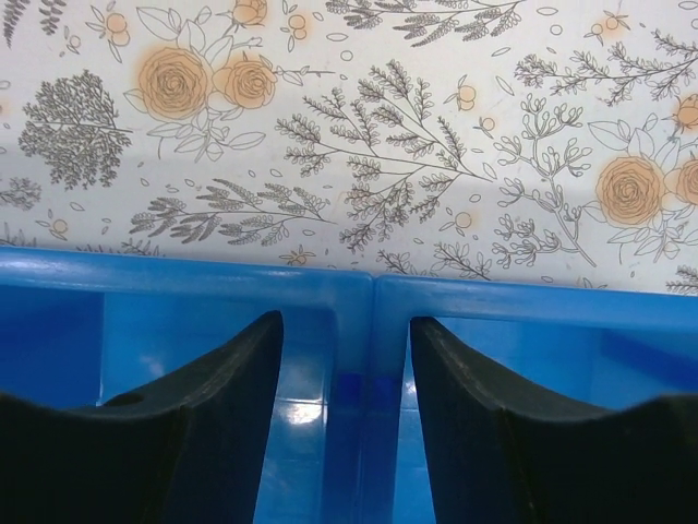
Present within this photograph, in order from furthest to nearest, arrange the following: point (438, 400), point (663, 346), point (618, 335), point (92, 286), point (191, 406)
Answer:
point (618, 335)
point (663, 346)
point (92, 286)
point (438, 400)
point (191, 406)

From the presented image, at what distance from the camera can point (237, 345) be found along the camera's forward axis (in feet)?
0.356

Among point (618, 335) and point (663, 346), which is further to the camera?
point (618, 335)

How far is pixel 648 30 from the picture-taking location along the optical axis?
235mm

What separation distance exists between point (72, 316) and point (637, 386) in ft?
0.926

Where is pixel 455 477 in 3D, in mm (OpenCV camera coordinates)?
(22, 43, 87)

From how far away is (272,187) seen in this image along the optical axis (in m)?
0.235

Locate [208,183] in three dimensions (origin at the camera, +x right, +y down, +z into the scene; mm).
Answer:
(-77, -45, 235)

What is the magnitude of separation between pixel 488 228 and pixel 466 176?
3.2cm

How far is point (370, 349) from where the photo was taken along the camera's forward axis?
129 millimetres

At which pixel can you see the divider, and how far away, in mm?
(365, 360), 129 mm

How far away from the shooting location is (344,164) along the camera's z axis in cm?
23.6

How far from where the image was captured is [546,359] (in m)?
0.242

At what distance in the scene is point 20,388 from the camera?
0.604ft

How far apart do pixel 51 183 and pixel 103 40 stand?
0.271 ft

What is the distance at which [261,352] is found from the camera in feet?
0.377

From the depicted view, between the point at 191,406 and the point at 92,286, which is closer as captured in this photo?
the point at 191,406

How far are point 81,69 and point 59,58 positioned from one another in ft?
0.042
